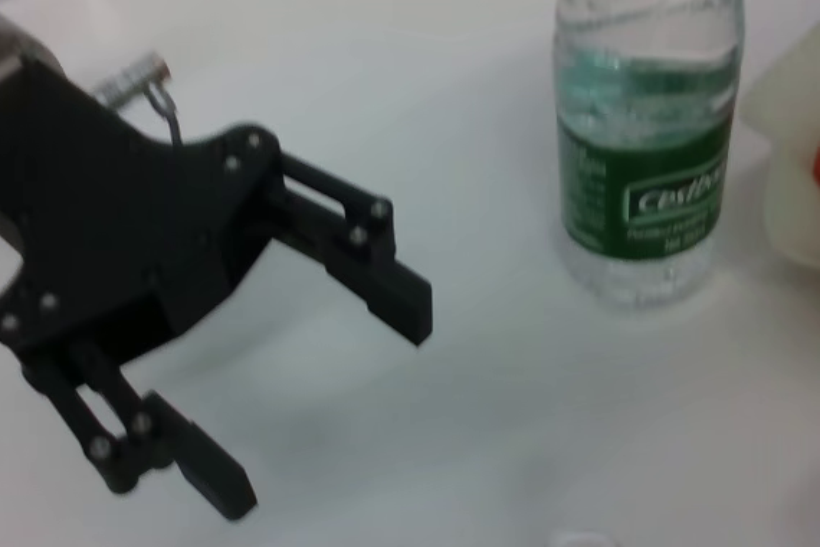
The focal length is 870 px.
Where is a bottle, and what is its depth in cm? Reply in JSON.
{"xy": [649, 45], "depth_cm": 26.5}
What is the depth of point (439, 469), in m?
0.324
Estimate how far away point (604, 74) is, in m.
0.276
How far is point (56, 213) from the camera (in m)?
0.221
